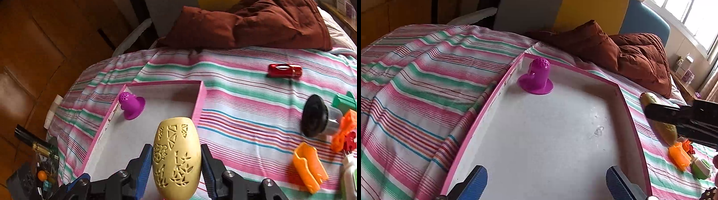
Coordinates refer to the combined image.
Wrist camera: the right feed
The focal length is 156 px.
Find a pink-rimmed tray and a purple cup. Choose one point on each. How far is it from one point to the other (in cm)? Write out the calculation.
Pink-rimmed tray: pixel (630, 120), depth ~ 20.4 cm
Purple cup: pixel (536, 77), depth ~ 22.1 cm
Offset across the image ~ 15.2 cm
Depth offset = 22.1 - 20.4 = 1.7 cm
Distance = sqrt(offset across the image**2 + depth offset**2) = sqrt(15.2**2 + 1.7**2) = 15.3 cm
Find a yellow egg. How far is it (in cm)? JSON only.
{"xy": [664, 131], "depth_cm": 13.3}
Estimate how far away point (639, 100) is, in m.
0.336
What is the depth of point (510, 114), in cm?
18.8
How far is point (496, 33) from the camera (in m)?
0.376
